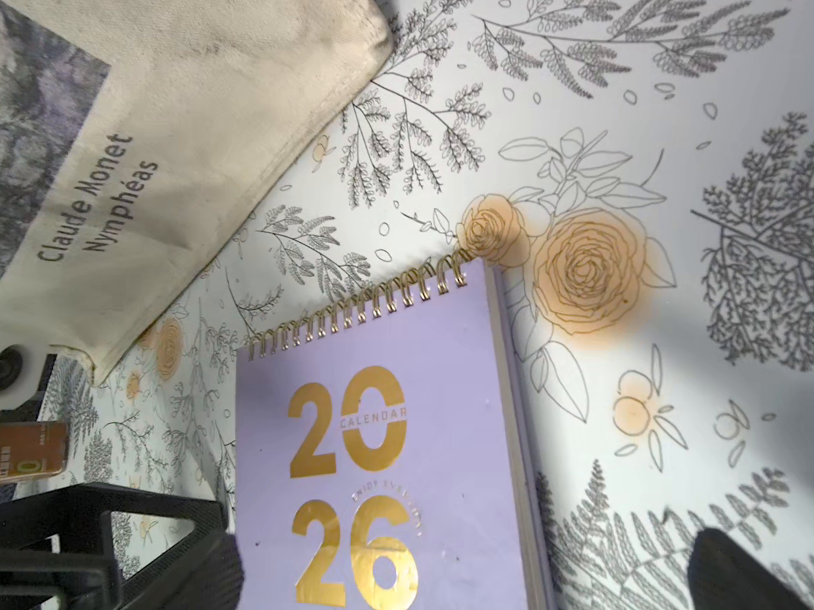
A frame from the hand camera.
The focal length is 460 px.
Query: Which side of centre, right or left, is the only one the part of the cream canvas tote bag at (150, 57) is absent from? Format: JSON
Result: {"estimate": "right"}
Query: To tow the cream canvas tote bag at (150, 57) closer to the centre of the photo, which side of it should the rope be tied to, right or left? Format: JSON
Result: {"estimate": "right"}
